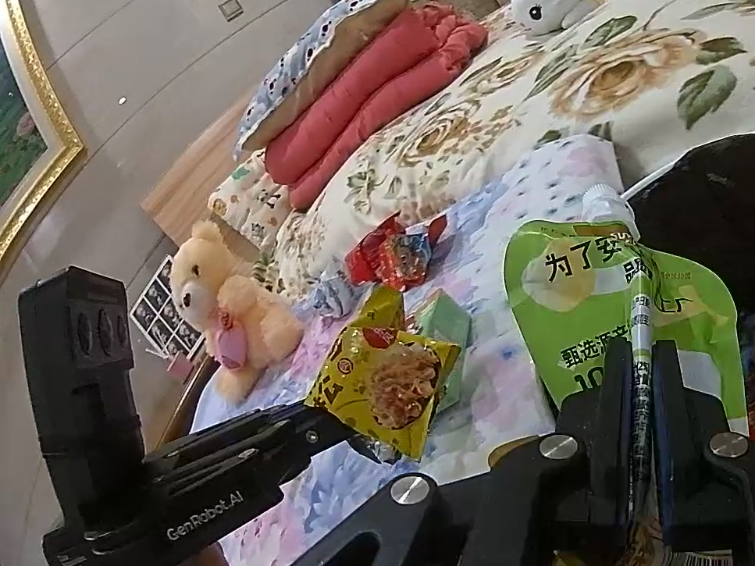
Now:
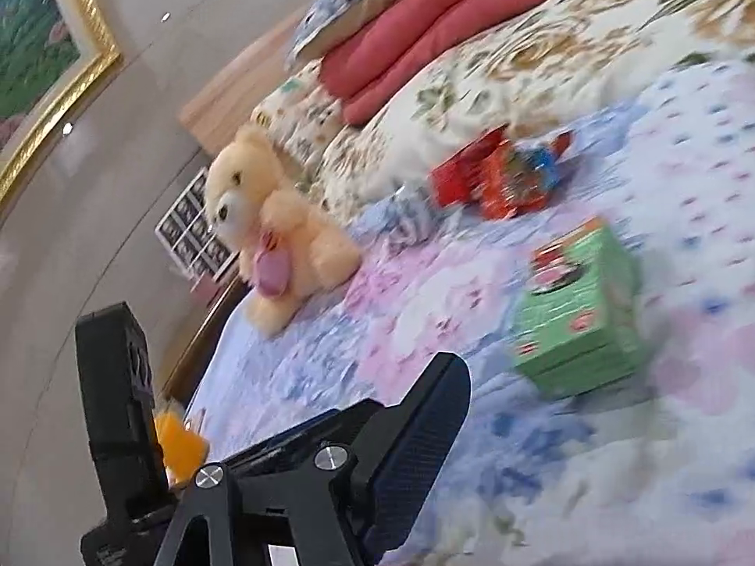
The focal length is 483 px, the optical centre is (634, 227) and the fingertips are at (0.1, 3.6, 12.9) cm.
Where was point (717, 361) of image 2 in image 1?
[509, 392]
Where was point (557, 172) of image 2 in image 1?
[435, 251]
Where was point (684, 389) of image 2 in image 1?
[488, 415]
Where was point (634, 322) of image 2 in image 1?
[461, 368]
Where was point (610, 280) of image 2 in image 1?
[439, 338]
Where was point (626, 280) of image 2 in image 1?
[460, 337]
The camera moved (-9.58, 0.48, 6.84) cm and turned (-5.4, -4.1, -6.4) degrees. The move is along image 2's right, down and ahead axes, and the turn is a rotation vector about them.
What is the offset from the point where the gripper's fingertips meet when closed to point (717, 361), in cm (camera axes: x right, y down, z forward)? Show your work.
Match in image 1: (509, 392)
Lens distortion: too large to triangulate
Depth by eye ~ 19.5 cm
Right of the camera ~ 3.5 cm
Down from the camera ~ 5.6 cm
From the fingertips = (right, down, depth) - fingertips = (3.5, 5.6, 19.5) - (0.1, 3.6, 12.9) = (3.4, 2.0, 6.6) cm
Would the fingertips close on that exact spot? no
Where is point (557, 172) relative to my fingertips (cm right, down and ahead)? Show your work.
Match in image 1: (435, 251)
Lens distortion: too large to triangulate
Depth by eye ~ 35.3 cm
Right of the camera = (x - centre x) * depth / focal length = (557 - 634) * 35.3 / 483 = -5.6 cm
Down from the camera = (y - centre y) * depth / focal length = (172 - 227) * 35.3 / 483 = -4.0 cm
From the fingertips = (right, down, depth) - fingertips = (-5.6, -4.0, 35.3) - (0.1, 3.6, 12.9) = (-5.7, -7.6, 22.4) cm
Would the fingertips close on that exact spot? no
